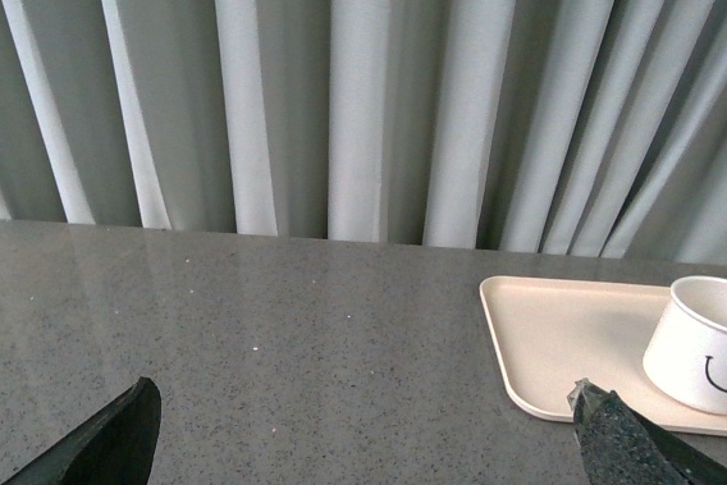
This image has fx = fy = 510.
> What side-to-side motion aligns the claw with the mug? (Unit: centimetres)
right 27.9 cm
> Depth of the mug from the viewer? (Unit: centimetres)
about 39.4 cm
